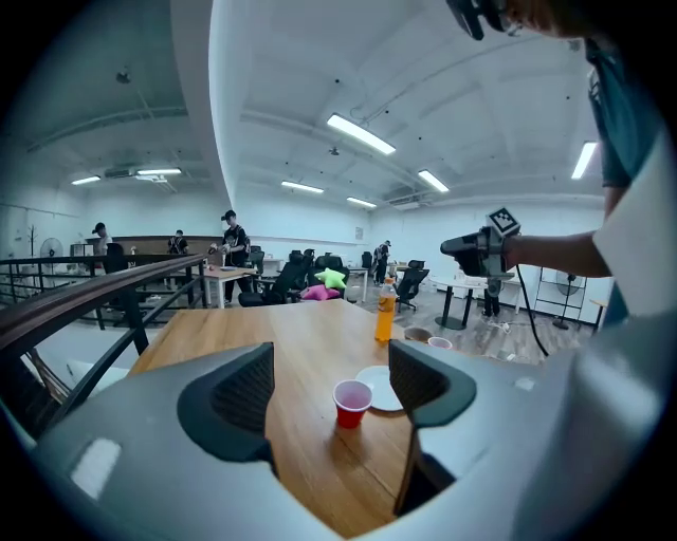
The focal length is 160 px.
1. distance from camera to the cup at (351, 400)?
25.7 cm
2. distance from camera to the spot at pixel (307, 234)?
570.0 cm
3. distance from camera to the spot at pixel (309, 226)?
569.5 cm
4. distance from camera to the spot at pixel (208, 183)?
364.0 cm
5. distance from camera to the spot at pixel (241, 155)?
319.6 cm
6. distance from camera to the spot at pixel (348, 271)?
193.8 cm
